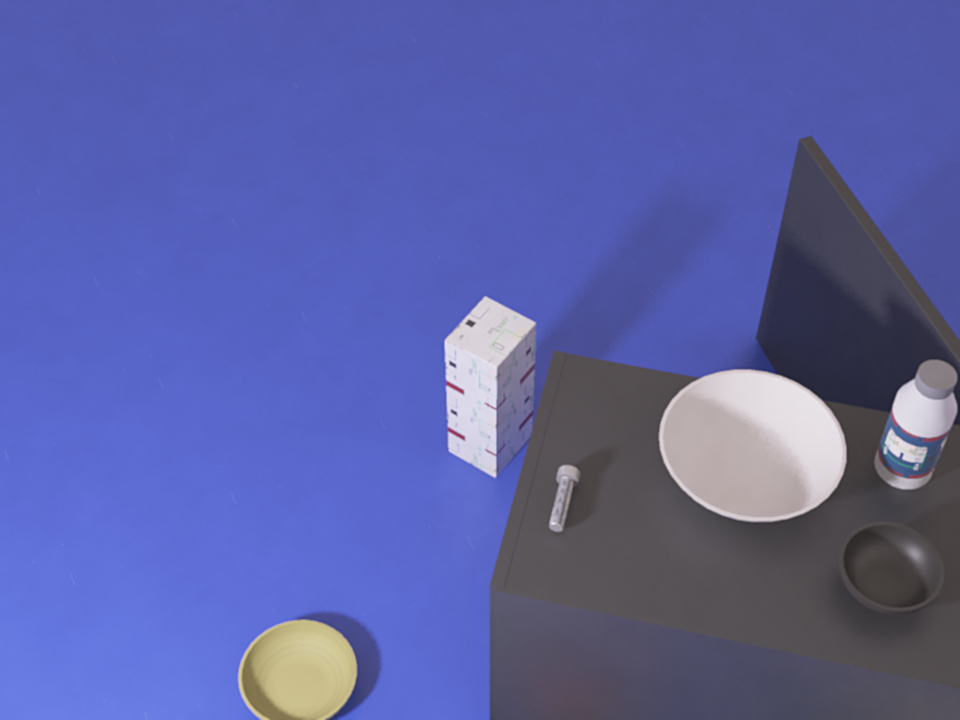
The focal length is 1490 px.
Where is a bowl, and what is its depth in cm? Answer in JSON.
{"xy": [297, 672], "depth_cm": 149.5}
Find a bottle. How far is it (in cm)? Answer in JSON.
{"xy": [918, 426], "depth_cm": 118.3}
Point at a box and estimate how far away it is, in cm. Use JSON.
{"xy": [490, 385], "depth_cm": 152.3}
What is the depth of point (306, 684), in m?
1.49
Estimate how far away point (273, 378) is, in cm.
173.6
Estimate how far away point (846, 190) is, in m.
1.47
